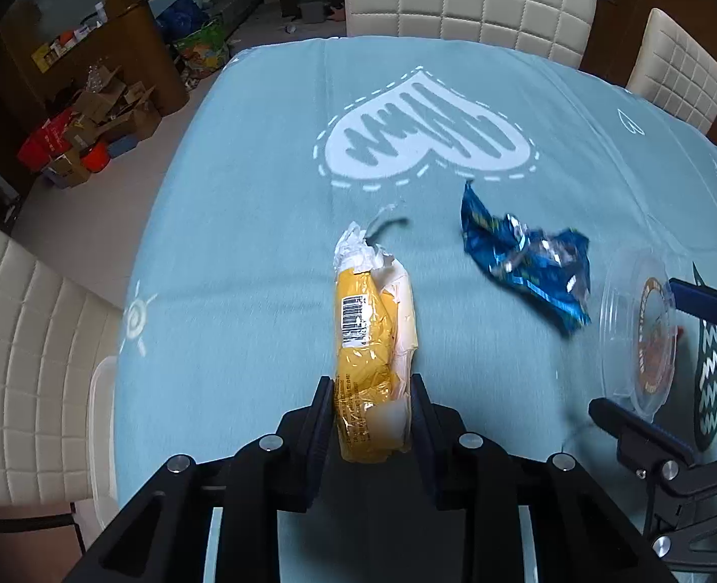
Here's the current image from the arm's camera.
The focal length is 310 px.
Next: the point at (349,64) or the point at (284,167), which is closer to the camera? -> the point at (284,167)
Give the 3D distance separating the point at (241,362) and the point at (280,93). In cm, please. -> 23.3 cm
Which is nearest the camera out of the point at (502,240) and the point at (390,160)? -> the point at (502,240)
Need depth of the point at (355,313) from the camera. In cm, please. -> 12.2 cm
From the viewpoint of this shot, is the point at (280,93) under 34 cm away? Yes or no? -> yes
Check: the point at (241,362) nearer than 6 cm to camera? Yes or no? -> no
